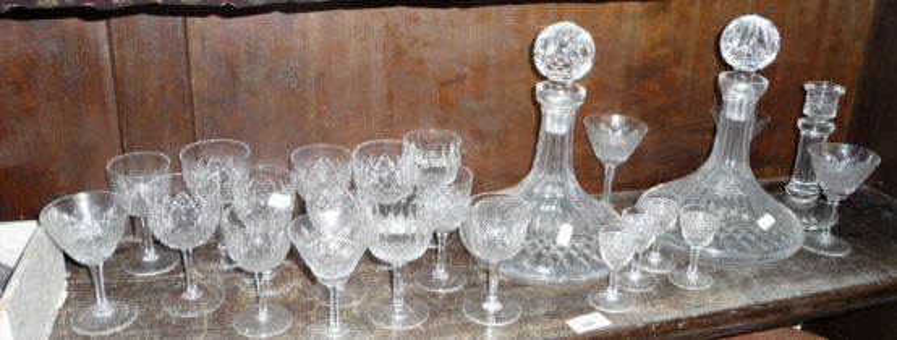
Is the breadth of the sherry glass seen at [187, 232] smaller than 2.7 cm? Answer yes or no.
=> no
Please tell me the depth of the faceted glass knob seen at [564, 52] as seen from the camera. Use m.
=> 1.436 m
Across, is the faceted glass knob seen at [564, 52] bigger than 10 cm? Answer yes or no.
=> no
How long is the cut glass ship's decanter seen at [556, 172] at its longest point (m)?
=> 0.269 m
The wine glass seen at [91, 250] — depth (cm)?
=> 134.8 cm
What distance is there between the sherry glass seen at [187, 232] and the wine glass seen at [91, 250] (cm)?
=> 9.2 cm
